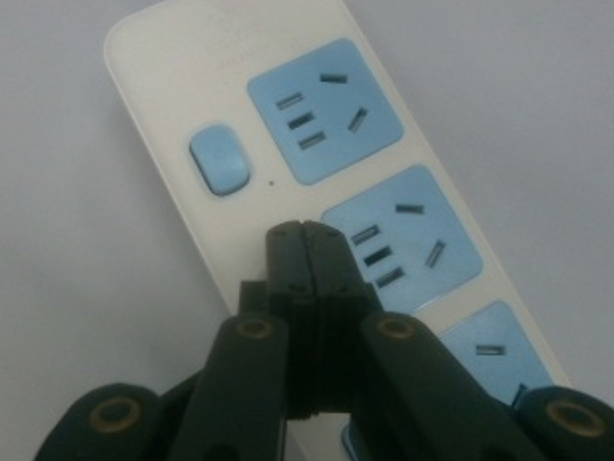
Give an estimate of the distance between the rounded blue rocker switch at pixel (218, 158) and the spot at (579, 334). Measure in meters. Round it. 0.13m
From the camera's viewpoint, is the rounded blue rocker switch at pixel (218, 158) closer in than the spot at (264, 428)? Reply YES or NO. NO
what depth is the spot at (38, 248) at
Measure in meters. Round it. 0.13m
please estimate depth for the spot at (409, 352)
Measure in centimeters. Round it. 7cm
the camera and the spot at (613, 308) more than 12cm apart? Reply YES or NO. YES
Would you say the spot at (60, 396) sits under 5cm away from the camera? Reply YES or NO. NO
